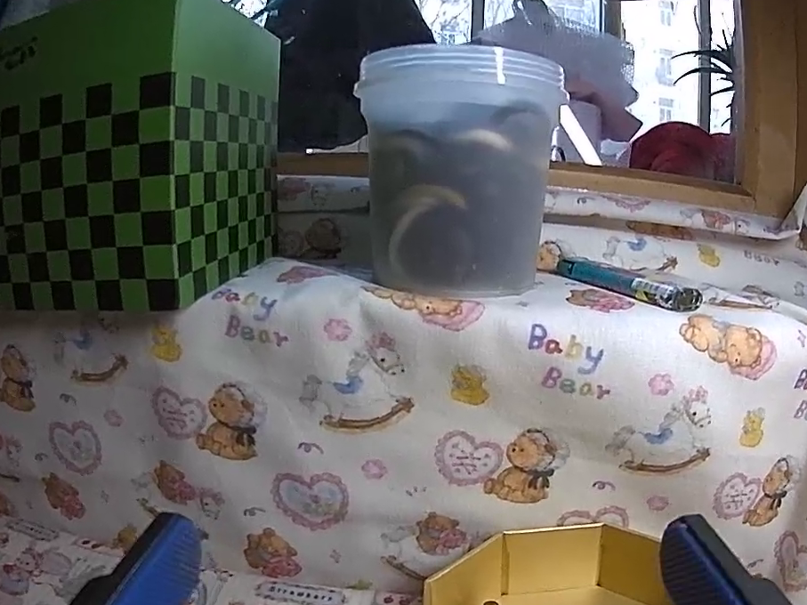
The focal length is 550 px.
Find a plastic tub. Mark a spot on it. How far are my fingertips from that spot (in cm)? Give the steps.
Where the fingertips would meet: pixel (436, 509), depth: about 12.9 cm
Plastic tub: pixel (458, 122), depth: about 20.3 cm
Forward = object depth - fingertip depth = 20.3 - 12.9 = 7.4 cm
Right of the fingertips: about 1.0 cm
Down from the fingertips: about -13.1 cm
Distance = sqrt(forward^2 + right^2 + down^2) = sqrt(7.4^2 + 1.0^2 + (-13.1)^2) = 15.1 cm
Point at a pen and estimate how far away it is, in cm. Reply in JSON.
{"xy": [681, 299], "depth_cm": 22.1}
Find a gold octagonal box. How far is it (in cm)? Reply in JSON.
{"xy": [592, 580], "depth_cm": 24.7}
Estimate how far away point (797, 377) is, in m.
0.21
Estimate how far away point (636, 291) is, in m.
0.24
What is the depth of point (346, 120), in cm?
56.3
